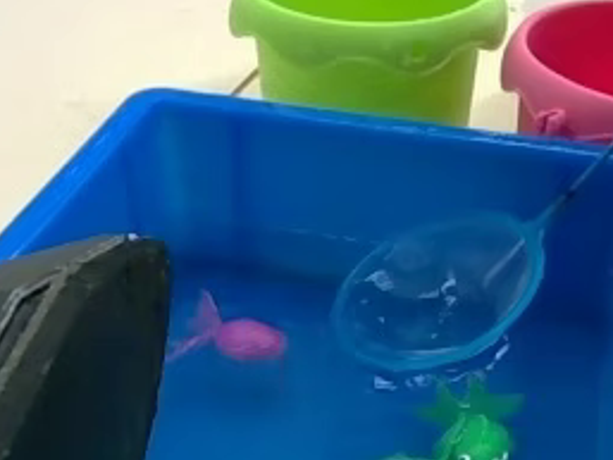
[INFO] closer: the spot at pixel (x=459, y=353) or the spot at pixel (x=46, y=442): spot at pixel (x=46, y=442)
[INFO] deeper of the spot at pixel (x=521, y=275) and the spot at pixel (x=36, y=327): spot at pixel (x=521, y=275)
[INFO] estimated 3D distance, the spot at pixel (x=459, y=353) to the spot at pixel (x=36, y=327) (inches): 9
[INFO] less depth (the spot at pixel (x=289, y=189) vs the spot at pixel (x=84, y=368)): spot at pixel (x=84, y=368)
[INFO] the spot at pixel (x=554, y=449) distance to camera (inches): 10
